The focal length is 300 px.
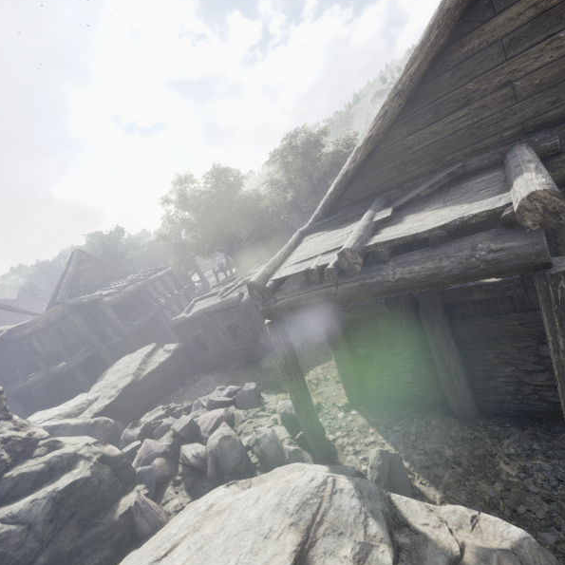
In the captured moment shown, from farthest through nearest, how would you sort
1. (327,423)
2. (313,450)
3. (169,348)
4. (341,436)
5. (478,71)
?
1. (169,348)
2. (327,423)
3. (341,436)
4. (313,450)
5. (478,71)

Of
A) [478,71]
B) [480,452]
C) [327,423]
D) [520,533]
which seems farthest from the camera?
[327,423]

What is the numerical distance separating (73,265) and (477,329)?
23.5 meters

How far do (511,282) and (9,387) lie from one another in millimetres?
23357

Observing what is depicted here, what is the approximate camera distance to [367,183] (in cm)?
642

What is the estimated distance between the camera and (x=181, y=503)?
21.1 ft

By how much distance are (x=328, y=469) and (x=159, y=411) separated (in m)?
8.57

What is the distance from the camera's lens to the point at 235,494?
5.09 metres

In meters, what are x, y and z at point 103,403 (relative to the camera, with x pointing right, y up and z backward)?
(-6.96, -4.67, -11.56)

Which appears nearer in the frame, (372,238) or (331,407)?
(372,238)

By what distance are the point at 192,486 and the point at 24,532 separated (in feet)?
9.82

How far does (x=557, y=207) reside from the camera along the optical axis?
3.17 meters

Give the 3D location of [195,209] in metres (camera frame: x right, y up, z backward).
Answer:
(-8.64, 7.23, -30.08)

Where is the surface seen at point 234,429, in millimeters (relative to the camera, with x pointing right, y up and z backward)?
(-1322, -4019, -8183)

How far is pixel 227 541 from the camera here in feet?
13.2

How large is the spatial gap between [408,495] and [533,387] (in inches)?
124

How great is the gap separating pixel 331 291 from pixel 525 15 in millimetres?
4582

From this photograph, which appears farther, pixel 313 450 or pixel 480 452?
pixel 313 450

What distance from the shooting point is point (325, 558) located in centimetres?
358

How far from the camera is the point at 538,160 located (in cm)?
403

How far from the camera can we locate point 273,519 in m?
4.01

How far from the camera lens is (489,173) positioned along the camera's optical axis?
16.1 feet

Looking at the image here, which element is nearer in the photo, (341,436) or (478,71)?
(478,71)
